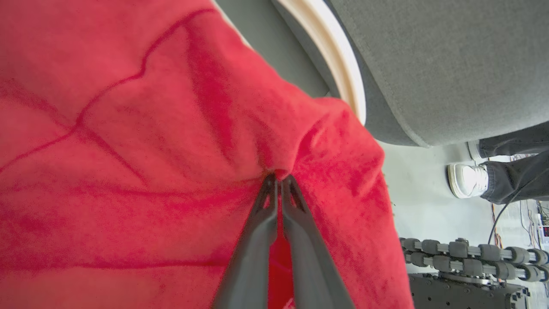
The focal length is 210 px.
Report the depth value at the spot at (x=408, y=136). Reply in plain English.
Looking through the camera, the spot at (x=408, y=136) is about 262 millimetres away.
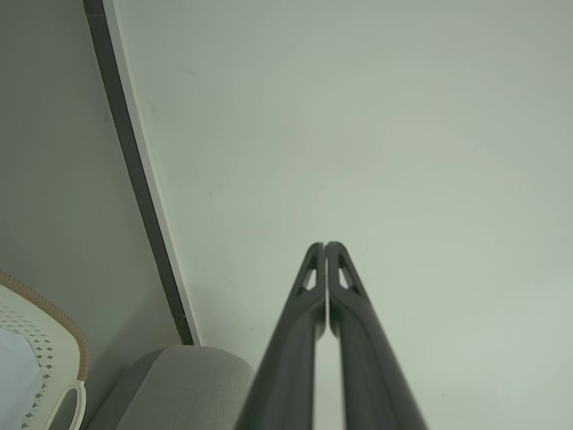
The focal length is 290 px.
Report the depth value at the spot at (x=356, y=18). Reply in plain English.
Looking through the camera, the spot at (x=356, y=18) is about 564 millimetres away.
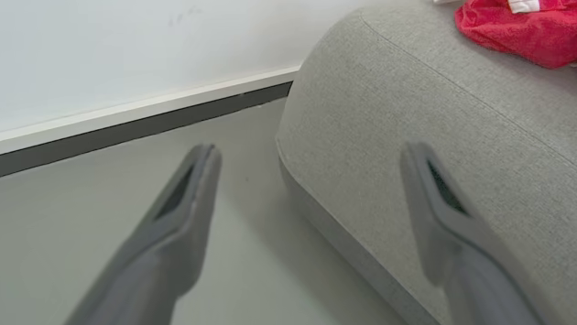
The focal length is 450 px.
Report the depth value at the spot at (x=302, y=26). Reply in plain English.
Looking through the camera, the spot at (x=302, y=26) is about 805 millimetres away.
